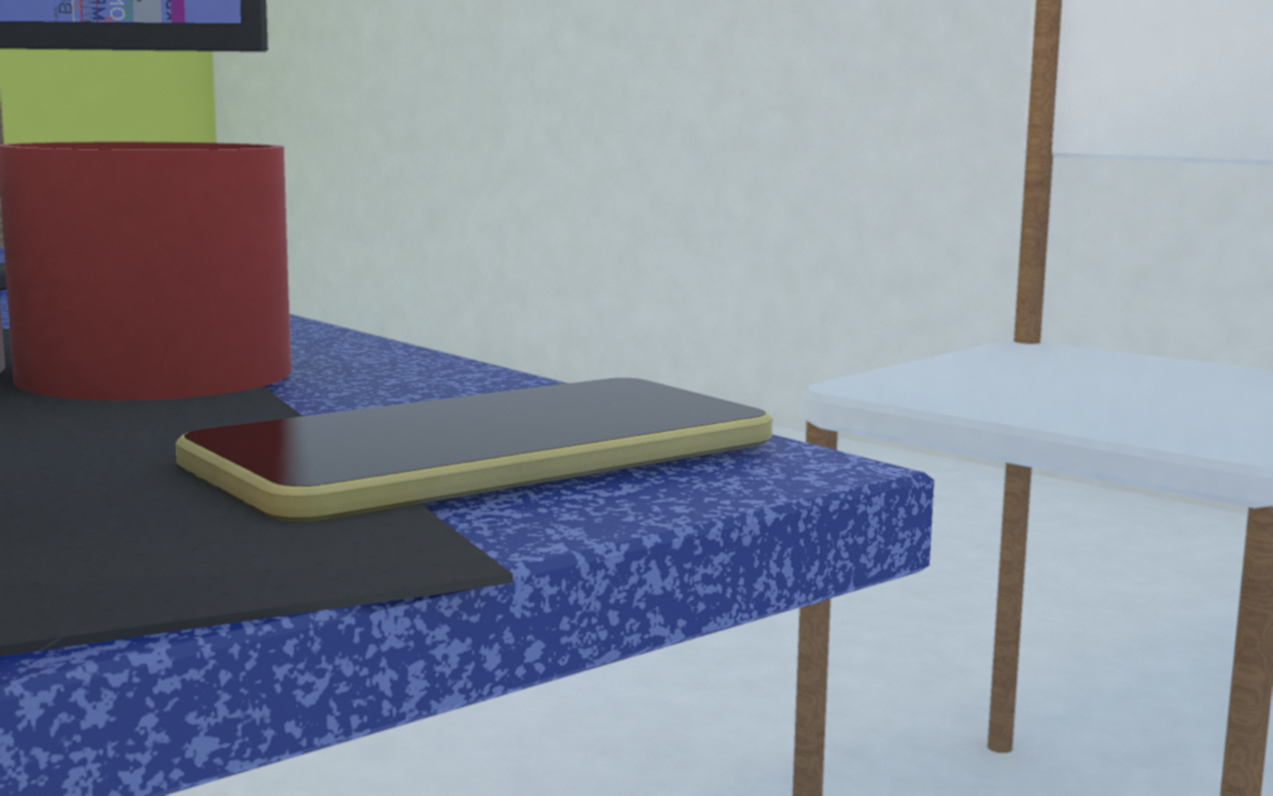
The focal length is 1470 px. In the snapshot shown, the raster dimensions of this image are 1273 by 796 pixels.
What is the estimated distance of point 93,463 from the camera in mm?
383

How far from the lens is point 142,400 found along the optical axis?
46.2 cm

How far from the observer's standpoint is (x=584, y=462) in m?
0.38

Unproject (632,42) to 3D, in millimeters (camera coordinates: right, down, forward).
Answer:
(-10, -823, 3410)

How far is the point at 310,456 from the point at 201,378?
12.7cm

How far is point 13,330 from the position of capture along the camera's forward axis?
47.7 cm

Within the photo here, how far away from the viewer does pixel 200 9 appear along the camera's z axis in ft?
2.10

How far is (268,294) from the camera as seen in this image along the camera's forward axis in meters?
0.49

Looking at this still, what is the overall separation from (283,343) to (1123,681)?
62.16 inches

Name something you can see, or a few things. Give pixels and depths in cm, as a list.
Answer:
- phone [461,445]: 37.3 cm

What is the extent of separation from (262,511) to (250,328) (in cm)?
15.4

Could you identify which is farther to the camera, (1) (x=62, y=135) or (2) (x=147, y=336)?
(1) (x=62, y=135)

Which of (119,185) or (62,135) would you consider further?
(62,135)

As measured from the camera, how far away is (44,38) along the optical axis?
2.131 feet

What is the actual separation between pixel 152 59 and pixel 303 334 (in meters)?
4.10

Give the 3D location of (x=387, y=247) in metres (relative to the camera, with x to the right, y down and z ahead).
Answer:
(-0.692, -0.419, 4.097)

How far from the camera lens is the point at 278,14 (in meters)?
4.28

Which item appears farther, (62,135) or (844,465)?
(62,135)
